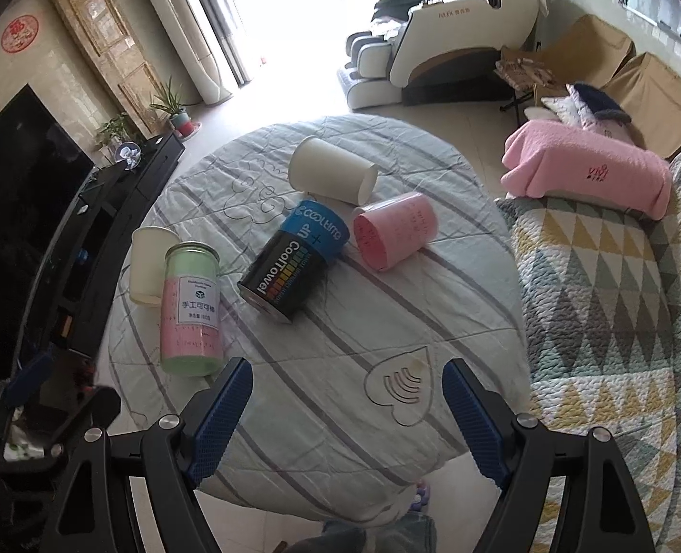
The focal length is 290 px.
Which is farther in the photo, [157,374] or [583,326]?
[583,326]

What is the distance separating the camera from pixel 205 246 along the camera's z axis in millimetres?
304

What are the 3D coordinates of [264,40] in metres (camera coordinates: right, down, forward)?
(-0.803, -2.469, 2.250)

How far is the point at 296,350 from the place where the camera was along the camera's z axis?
0.275 meters

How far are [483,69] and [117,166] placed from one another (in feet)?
7.617

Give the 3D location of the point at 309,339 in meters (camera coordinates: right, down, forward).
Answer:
(-0.030, 0.061, 0.277)

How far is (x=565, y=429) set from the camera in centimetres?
42.4

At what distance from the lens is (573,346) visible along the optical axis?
1.667 feet

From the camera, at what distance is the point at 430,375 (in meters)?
0.240

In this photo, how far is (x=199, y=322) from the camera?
0.830 feet

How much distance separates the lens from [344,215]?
34.2 cm

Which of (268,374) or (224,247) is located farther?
(224,247)

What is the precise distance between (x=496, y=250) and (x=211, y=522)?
4.061 ft

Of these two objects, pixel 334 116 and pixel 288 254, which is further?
pixel 334 116

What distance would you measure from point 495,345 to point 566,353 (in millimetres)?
468

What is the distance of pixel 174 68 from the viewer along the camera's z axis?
5.968ft

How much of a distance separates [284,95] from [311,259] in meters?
2.225

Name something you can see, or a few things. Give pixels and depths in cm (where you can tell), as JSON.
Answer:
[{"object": "white paper cup", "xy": [148, 265], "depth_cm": 30.4}, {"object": "round table", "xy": [361, 341], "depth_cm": 26.7}, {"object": "triangle-pattern quilt", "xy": [637, 294]}, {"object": "pink cup", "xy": [394, 229], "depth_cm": 25.6}, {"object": "pink-green jar", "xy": [191, 308], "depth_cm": 25.5}, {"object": "pink towel", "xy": [589, 165]}]
